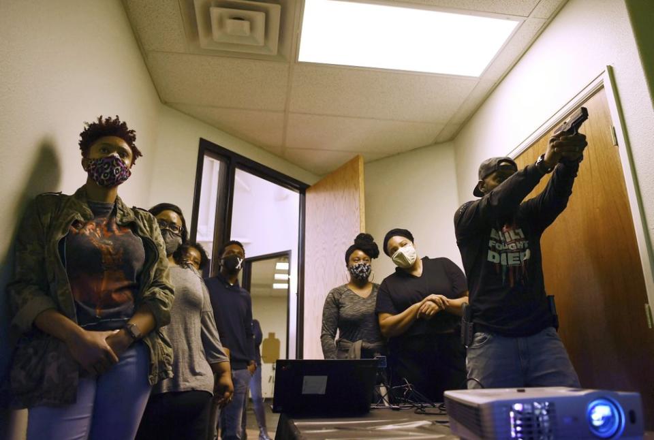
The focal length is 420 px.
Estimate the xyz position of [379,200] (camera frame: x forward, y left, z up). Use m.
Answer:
(3.89, -0.48, 0.18)

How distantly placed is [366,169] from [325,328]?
6.80 ft

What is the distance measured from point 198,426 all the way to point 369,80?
2.25m

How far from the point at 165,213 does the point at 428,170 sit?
2476 mm

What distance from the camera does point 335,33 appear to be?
241 cm

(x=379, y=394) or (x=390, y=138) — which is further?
(x=390, y=138)

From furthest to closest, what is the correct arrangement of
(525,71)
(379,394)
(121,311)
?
(525,71) > (379,394) > (121,311)

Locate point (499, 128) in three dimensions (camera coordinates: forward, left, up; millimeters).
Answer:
(2803, -1148, 609)

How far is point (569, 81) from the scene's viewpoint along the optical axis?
6.84ft

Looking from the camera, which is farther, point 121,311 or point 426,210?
point 426,210

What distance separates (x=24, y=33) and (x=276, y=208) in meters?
4.50

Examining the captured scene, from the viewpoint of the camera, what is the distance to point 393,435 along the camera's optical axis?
0.95 meters

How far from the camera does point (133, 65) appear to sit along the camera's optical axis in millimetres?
2418

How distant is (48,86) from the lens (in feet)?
4.79

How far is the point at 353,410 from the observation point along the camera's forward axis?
1.26 metres

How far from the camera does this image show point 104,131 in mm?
1447

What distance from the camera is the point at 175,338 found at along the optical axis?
57.7 inches

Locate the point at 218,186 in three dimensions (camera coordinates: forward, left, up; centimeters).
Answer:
(343, 88, 27)

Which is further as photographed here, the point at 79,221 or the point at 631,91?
the point at 631,91

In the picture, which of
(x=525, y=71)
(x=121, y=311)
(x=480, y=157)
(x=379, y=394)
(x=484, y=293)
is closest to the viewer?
(x=121, y=311)

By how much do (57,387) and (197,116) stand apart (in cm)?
251

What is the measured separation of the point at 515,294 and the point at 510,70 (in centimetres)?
184

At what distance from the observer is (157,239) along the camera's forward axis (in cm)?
145
